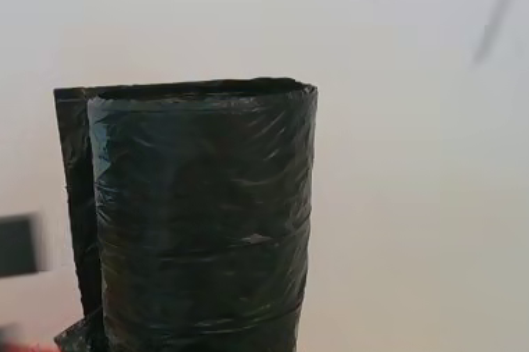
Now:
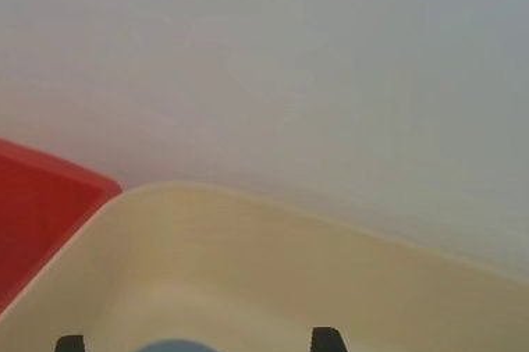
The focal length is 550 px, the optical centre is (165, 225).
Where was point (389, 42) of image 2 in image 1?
[385, 247]
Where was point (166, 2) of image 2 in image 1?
hidden
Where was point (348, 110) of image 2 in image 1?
[366, 295]
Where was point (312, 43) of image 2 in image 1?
[333, 252]
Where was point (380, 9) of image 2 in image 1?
[376, 227]
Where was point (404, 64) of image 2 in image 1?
[399, 261]
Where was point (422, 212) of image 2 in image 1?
out of view
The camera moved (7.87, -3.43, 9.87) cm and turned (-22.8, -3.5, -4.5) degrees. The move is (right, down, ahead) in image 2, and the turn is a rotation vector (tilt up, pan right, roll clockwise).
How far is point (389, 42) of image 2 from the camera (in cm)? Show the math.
Same point in image 1: (385, 247)
Lens distortion: small
Without the rotation = (385, 247) rotated by (22.8, 3.5, 4.5) degrees = (447, 38)
Parallax in x = 447 − 389 = 58 px
Pixels from centre = 447 − 165 = 282 px
Depth = (focal length × move right − pixels from centre × move ahead) ÷ parallax = (550 × 7.87 − 282 × 9.87) ÷ 58 = (4328.5 − 2783.34) ÷ 58 = 1545.16 ÷ 58 = 26.6 cm
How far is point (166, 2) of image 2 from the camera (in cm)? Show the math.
Same point in image 1: hidden, so can't triangulate
Depth by eye ≈ 30.0 cm
